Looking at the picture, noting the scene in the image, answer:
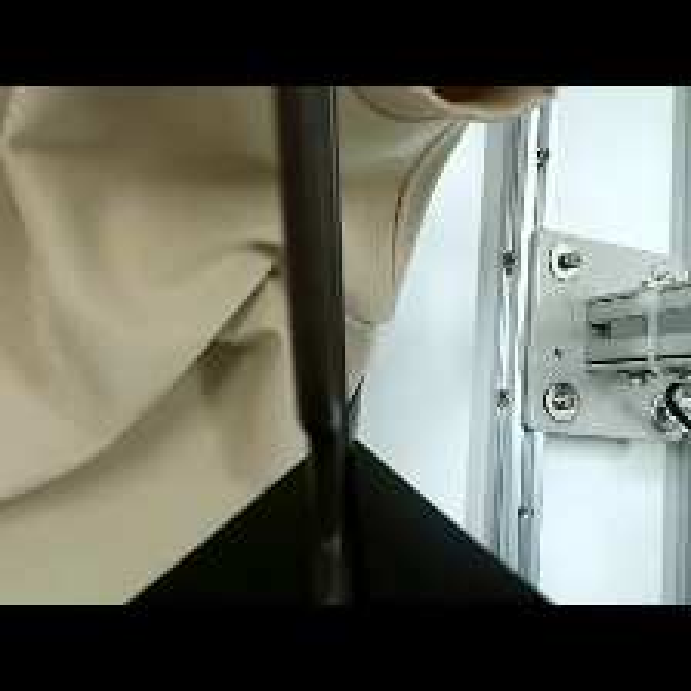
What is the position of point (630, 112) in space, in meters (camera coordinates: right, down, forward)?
(0.173, -0.137, 0.414)

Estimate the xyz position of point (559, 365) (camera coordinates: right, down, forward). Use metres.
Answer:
(0.116, 0.004, 0.361)

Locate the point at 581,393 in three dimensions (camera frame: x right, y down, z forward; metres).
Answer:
(0.127, 0.018, 0.364)

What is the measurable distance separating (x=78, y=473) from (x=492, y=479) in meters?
0.192

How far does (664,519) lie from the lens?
407 millimetres

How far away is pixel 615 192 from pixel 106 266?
11.20 inches

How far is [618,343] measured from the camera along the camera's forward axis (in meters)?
0.347

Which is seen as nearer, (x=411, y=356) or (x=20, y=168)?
(x=20, y=168)

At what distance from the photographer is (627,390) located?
1.227 feet

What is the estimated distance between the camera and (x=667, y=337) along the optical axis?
12.60 inches

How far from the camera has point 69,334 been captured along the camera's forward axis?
261 mm

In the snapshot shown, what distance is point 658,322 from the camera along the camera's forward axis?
325mm

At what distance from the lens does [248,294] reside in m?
0.281

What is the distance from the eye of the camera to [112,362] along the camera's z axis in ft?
0.863

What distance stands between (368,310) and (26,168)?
145mm

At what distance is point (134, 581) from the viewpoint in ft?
0.956

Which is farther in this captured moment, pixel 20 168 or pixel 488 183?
pixel 488 183

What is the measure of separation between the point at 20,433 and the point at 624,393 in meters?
0.282

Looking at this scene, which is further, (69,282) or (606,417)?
(606,417)

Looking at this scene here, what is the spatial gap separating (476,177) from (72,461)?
0.765 ft
